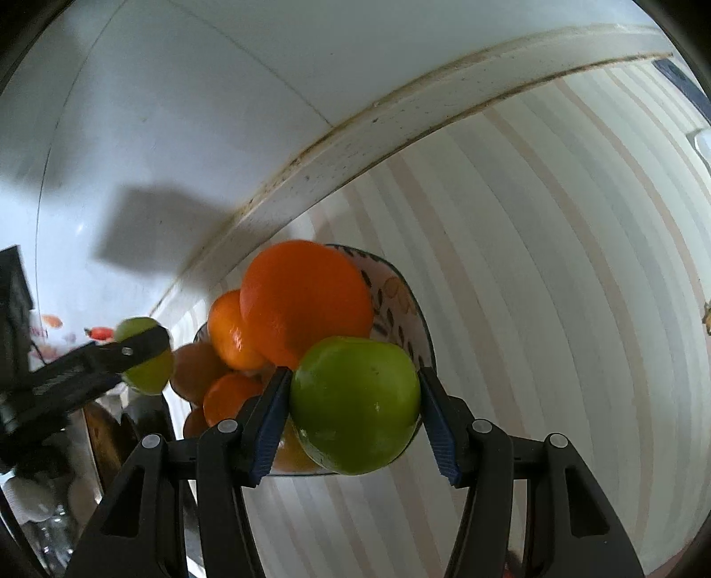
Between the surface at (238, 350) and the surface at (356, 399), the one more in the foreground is the surface at (356, 399).
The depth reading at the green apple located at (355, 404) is 8cm.
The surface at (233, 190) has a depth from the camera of 20cm.
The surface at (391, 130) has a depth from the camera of 18cm.
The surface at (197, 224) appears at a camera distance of 22cm.
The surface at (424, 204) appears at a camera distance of 19cm.
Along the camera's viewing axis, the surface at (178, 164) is 15cm out.
